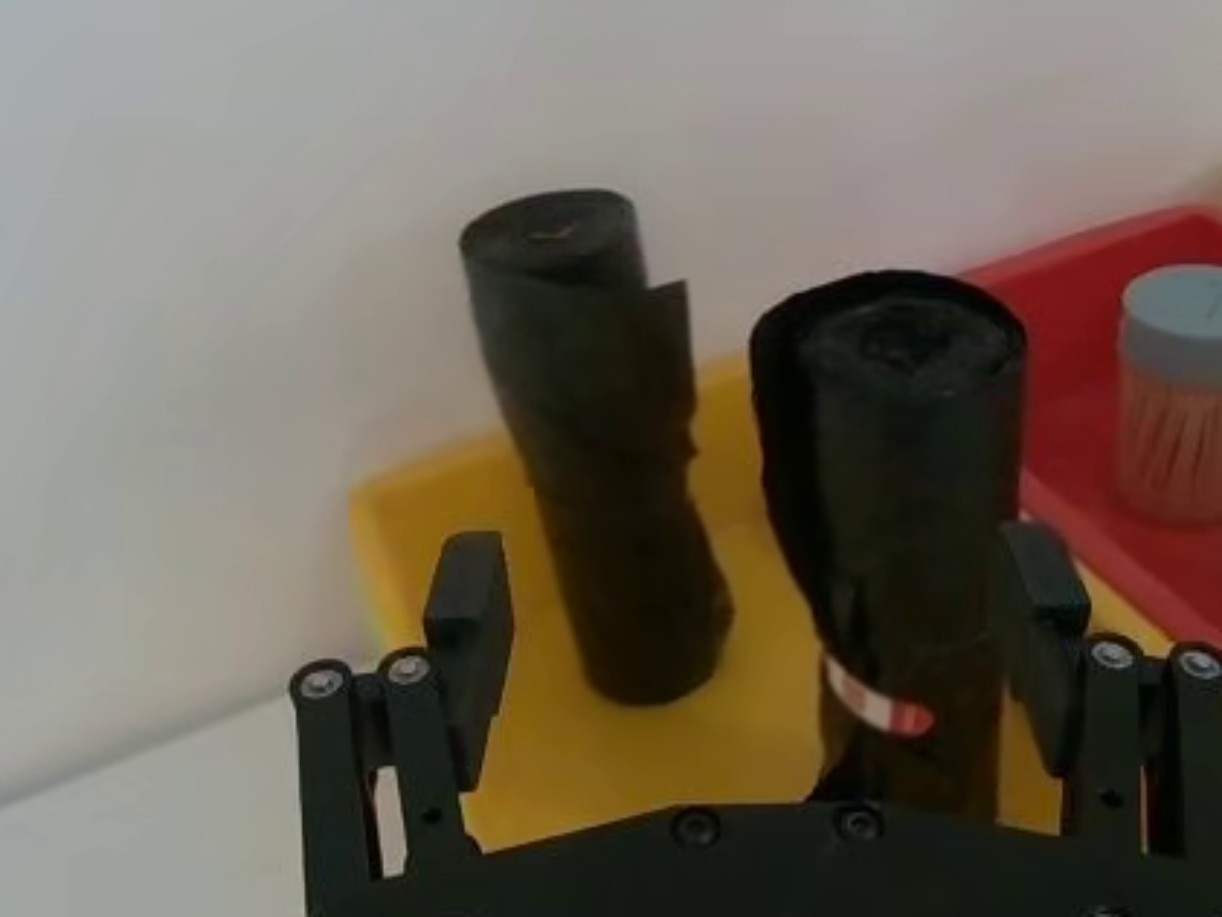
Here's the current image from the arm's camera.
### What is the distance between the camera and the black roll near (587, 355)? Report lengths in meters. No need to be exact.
0.29 meters

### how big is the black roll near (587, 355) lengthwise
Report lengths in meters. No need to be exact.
0.16 meters

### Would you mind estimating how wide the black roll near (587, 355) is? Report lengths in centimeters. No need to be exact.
5 centimeters

